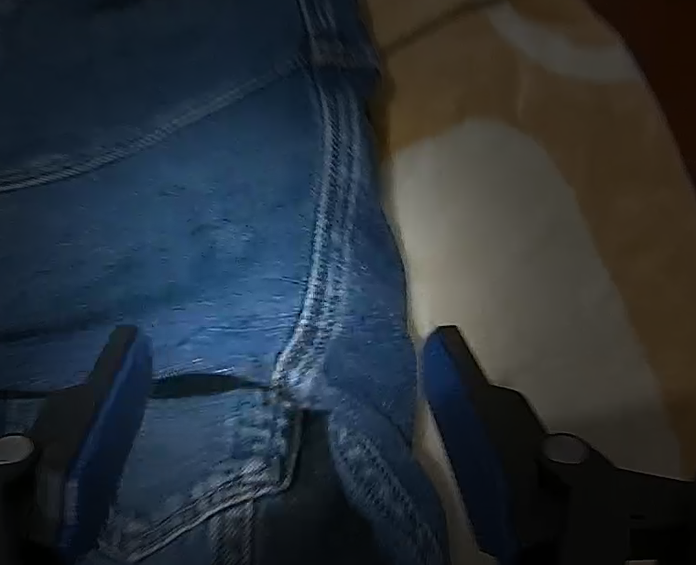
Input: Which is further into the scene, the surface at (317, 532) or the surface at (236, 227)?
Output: The surface at (236, 227).
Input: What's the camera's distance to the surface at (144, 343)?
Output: 103 mm.
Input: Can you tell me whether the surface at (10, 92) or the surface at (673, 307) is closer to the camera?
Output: The surface at (673, 307).
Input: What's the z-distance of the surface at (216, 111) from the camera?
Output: 206 mm.
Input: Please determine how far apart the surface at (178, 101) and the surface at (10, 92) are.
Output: 103 mm.
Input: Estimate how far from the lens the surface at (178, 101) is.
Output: 220 mm.
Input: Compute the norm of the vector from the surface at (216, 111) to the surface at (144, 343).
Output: 130 mm.
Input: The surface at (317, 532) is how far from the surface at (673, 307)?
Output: 152 mm.
